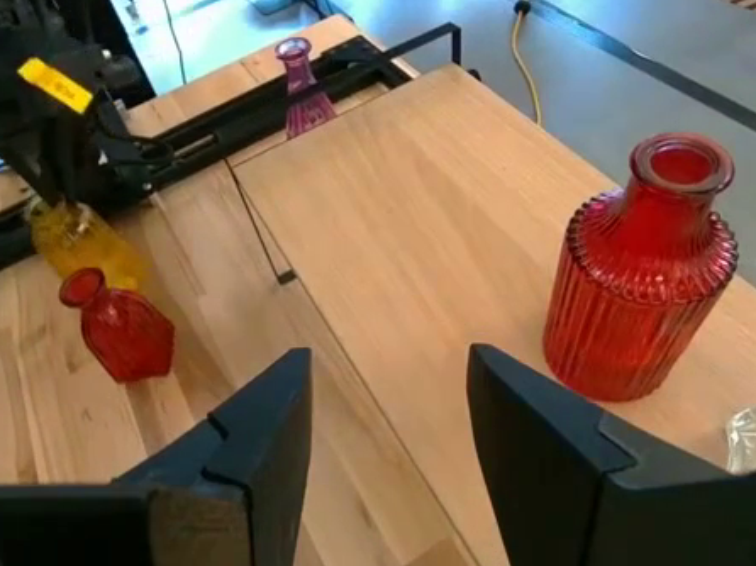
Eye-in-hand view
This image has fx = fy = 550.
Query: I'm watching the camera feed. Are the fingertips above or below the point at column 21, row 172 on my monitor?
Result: below
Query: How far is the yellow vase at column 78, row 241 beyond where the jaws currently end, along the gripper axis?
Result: approx. 14.1 inches
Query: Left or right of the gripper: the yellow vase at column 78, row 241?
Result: left
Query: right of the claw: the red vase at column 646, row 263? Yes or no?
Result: yes
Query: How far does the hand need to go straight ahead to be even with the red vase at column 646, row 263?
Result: approx. 3.5 inches
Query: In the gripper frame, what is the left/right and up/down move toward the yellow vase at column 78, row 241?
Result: left 9.4 inches / down 3.3 inches
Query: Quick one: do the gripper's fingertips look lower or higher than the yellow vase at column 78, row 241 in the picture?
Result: lower
